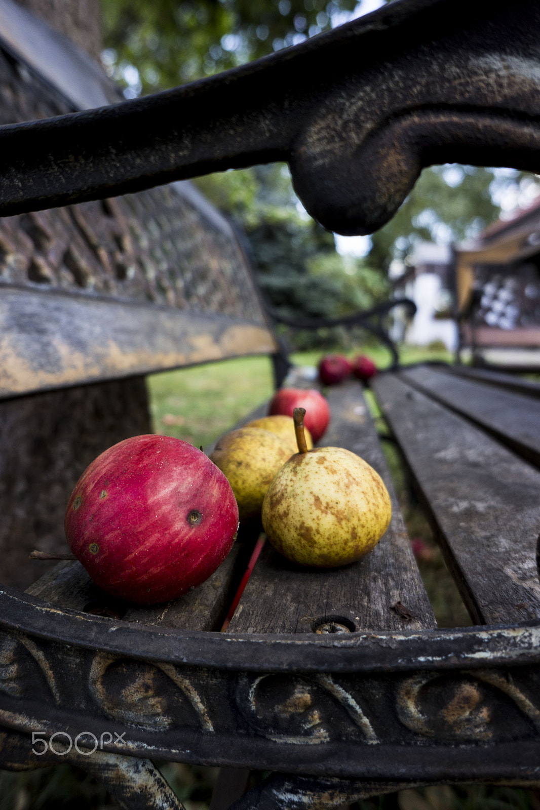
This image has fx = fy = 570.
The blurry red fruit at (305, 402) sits 18.3 inches from the camera.
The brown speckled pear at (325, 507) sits 10.9 inches from the camera.
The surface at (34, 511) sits 22.7 inches from the camera.
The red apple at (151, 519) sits 9.7 inches from the camera.
